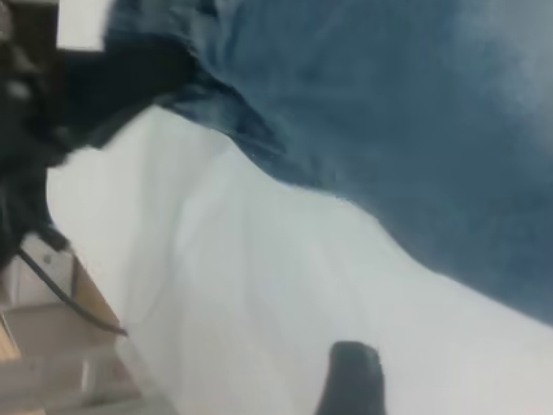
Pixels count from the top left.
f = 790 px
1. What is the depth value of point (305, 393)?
44.0 centimeters.
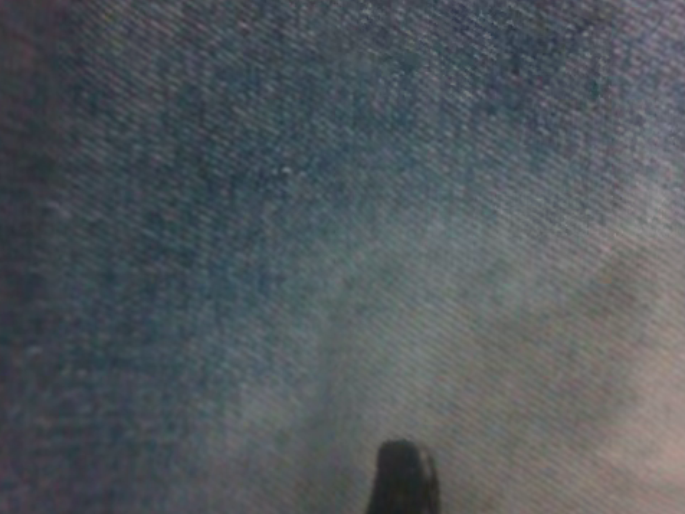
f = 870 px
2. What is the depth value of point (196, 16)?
14.1 centimeters.
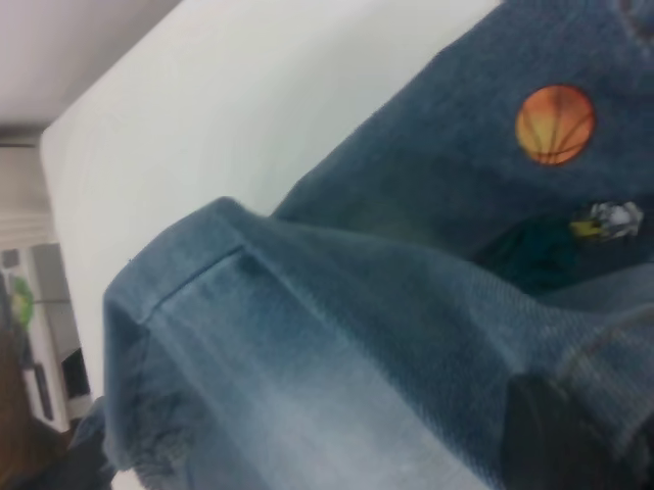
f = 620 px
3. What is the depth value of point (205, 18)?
46.0 centimeters.
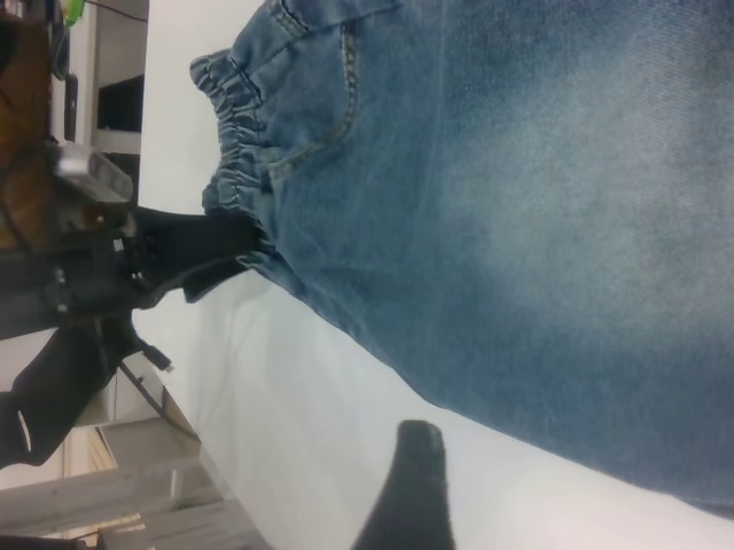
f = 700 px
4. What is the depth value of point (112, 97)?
160.5 centimeters.
